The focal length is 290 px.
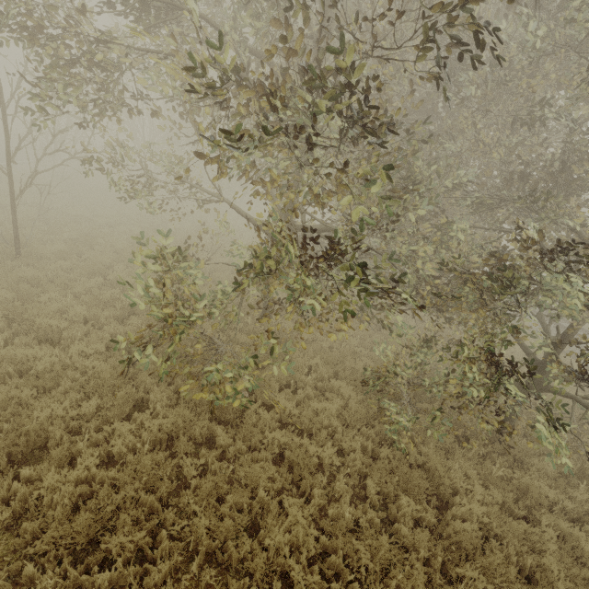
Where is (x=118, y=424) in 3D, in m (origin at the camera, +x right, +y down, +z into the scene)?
(-3.51, 2.59, 5.86)

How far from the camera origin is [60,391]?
19.4ft

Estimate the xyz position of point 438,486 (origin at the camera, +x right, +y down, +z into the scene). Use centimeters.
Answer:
(298, 397, 609)

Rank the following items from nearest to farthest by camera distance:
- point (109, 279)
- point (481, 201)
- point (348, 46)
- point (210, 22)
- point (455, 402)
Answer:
point (348, 46) < point (210, 22) < point (481, 201) < point (455, 402) < point (109, 279)

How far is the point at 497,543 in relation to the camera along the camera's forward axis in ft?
17.3

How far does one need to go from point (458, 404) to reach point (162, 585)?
7.92 meters

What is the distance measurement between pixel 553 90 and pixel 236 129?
7.81m

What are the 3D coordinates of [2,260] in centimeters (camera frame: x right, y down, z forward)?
(-969, -111, 977)

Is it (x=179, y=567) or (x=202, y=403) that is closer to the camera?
(x=179, y=567)

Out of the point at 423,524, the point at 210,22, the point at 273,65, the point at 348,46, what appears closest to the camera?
the point at 348,46

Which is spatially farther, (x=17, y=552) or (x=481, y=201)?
(x=481, y=201)

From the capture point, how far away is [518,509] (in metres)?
6.26

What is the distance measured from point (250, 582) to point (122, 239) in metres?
13.7

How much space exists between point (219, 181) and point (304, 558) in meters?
23.8

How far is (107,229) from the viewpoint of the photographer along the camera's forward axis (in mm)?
14031

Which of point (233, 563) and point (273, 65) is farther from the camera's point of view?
point (273, 65)

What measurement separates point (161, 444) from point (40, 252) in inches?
363

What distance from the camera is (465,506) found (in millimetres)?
5457

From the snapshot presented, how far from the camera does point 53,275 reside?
33.1 feet

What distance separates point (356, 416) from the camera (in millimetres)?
7066

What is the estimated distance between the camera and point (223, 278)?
39.8 ft

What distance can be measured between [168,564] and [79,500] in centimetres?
184

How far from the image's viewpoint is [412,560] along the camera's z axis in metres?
4.59
